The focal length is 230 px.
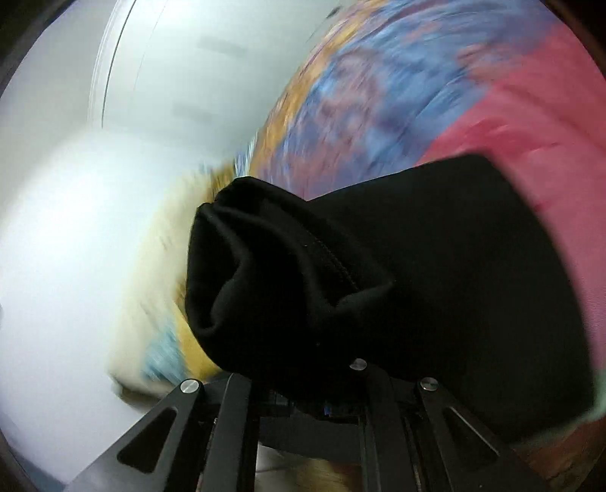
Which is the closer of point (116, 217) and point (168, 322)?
point (168, 322)

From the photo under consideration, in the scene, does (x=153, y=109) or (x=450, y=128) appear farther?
(x=153, y=109)

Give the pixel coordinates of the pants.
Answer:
(303,265)

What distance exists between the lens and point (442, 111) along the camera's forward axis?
167 millimetres

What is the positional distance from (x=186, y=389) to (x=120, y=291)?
1432mm

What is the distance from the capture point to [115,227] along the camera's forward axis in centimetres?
121.1

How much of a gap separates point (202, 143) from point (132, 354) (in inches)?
86.07

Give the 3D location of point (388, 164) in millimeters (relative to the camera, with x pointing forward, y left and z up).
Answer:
(230, -90, 104)

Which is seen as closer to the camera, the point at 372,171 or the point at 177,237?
the point at 372,171

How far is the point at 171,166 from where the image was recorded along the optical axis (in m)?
1.83

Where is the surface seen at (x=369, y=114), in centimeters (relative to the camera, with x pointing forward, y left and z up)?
(28.8, -9.2, 21.4)

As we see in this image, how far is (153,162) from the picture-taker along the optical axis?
1725 mm

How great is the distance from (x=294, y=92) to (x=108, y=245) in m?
1.44

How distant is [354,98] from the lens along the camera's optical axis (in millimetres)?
339

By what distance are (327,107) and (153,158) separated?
211.7cm

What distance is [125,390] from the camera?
76.9 cm

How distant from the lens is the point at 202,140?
211.8 cm

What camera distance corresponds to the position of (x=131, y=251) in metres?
1.20

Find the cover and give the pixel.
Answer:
[530, 132]
